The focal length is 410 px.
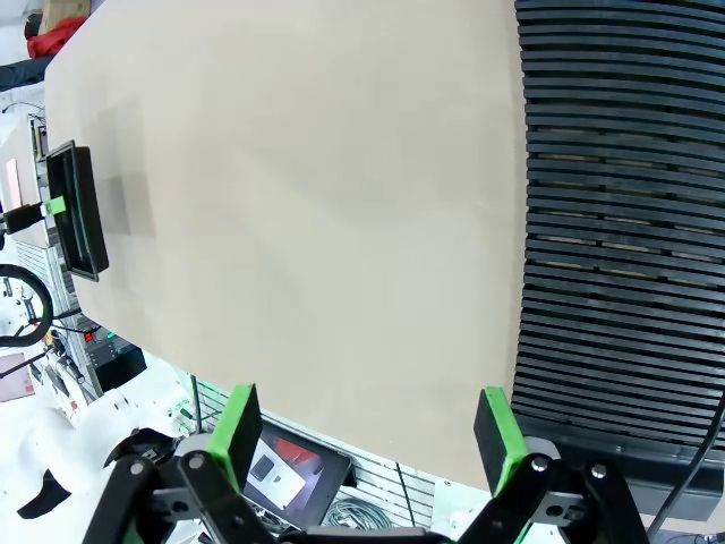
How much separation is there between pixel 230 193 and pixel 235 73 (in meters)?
0.120

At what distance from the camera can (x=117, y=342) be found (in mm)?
1783

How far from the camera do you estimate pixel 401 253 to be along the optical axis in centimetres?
30.3

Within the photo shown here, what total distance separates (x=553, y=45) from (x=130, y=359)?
2.471m

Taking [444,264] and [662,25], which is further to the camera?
[444,264]

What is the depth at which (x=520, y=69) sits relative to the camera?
21.3 centimetres

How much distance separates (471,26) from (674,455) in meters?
0.318

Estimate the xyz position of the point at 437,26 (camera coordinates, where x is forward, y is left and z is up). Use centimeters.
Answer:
(22.9, -5.1, 17.0)

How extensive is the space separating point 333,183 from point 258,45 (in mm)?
148

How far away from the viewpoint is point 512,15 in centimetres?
20.1

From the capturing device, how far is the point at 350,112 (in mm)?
286

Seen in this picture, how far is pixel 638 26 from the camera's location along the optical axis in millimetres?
151

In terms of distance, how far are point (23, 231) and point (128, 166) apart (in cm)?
186.2

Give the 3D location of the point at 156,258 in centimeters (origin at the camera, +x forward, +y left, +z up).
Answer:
(50.9, 28.2, 3.3)

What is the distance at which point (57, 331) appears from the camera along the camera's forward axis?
1.568 metres

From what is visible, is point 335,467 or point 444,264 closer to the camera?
point 444,264

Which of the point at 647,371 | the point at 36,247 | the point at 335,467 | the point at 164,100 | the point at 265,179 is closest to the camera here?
the point at 647,371

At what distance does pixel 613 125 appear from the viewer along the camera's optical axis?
177mm

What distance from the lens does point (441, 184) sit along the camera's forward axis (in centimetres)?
26.9

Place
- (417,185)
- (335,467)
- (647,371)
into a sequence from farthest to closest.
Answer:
(335,467) > (417,185) > (647,371)

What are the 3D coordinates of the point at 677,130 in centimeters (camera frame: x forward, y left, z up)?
(15.7, -16.7, 8.0)

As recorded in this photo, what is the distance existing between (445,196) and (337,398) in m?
0.232

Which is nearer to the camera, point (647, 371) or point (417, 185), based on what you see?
point (647, 371)
